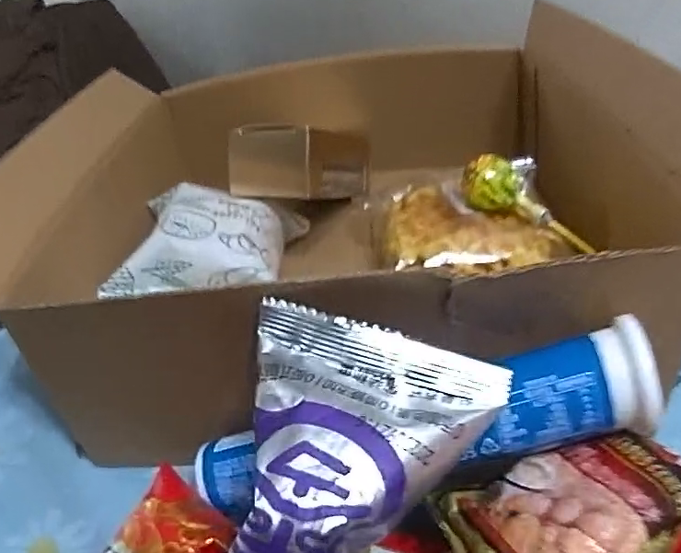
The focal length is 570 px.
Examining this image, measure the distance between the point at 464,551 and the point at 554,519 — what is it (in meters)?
0.024

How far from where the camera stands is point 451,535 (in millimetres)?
134

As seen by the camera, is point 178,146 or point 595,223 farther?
point 178,146

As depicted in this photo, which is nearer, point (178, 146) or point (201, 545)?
point (201, 545)

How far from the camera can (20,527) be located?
17.7 cm

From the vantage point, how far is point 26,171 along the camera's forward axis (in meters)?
0.215

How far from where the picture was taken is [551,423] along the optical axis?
14.0 cm

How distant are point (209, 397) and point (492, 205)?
158mm

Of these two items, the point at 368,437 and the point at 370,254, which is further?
the point at 370,254

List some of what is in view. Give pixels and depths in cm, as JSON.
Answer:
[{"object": "small brown carton", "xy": [298, 161], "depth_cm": 27.3}, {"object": "open cardboard box", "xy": [178, 372], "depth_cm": 16.9}, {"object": "peanut packet", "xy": [565, 524], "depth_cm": 11.7}, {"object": "blue tube", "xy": [565, 386], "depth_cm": 13.9}, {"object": "silver-purple packet", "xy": [317, 524], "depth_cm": 10.7}, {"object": "yellow snack bag", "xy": [464, 230], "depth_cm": 25.2}]

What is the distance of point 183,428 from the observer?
186 millimetres

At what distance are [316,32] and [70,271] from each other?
0.622m

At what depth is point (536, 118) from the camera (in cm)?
32.3

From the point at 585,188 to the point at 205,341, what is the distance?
0.649ft

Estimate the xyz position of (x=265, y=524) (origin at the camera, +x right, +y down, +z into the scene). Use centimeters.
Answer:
(-1.5, 5.2, 10.9)

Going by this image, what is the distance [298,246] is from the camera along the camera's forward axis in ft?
1.045

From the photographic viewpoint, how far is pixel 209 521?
15.2 centimetres

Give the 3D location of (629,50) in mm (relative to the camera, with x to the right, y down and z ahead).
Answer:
(120, -101, 203)
